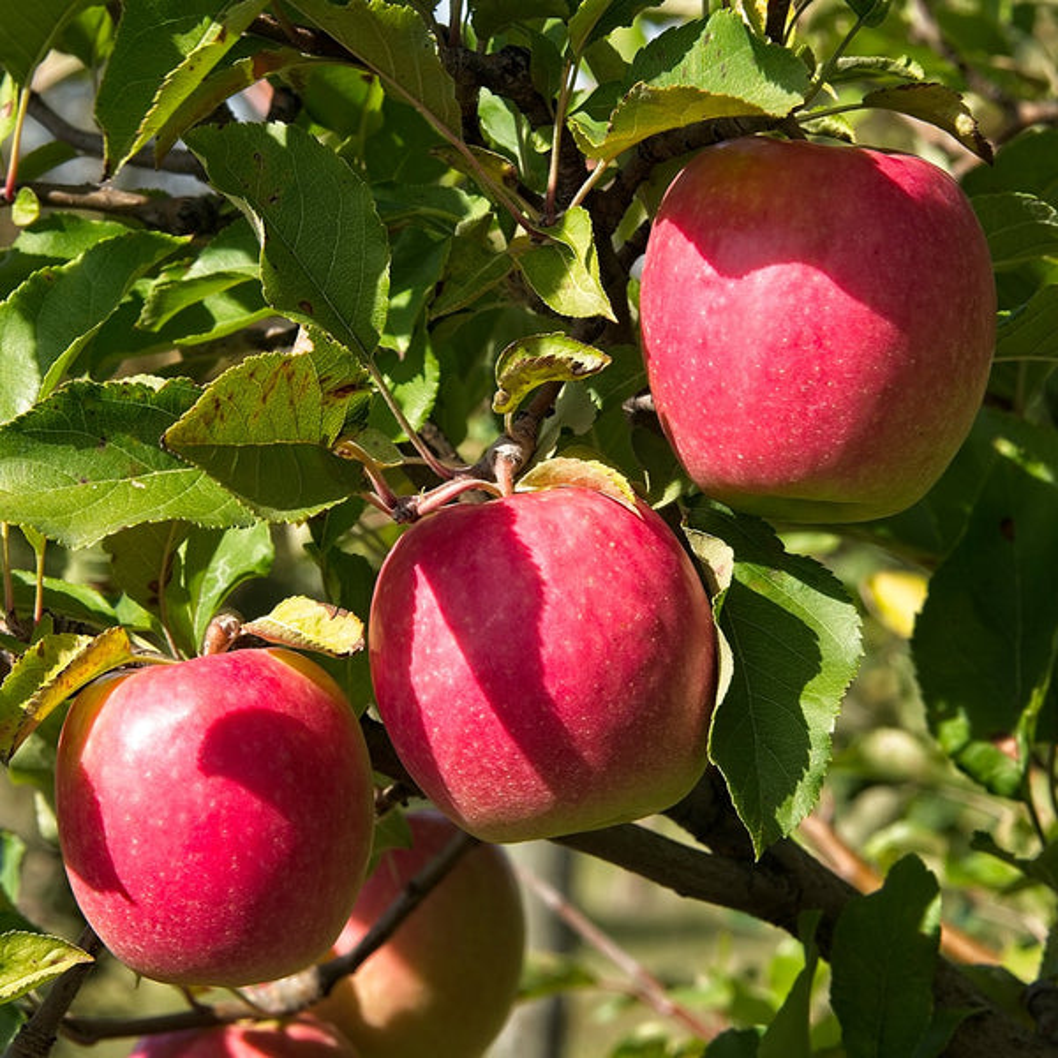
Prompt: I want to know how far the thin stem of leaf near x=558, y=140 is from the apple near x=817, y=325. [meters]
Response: It's about 0.072 meters.

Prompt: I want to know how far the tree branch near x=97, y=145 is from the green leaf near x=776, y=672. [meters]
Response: It's about 0.258 meters.

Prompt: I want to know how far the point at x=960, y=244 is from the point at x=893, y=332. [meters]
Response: It's about 0.026 meters.

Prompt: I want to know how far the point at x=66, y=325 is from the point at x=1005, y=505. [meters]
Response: It's about 0.257 meters.

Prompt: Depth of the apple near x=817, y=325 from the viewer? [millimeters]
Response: Somewhere near 465 millimeters.

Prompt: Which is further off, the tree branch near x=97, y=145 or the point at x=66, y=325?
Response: My answer is the tree branch near x=97, y=145.

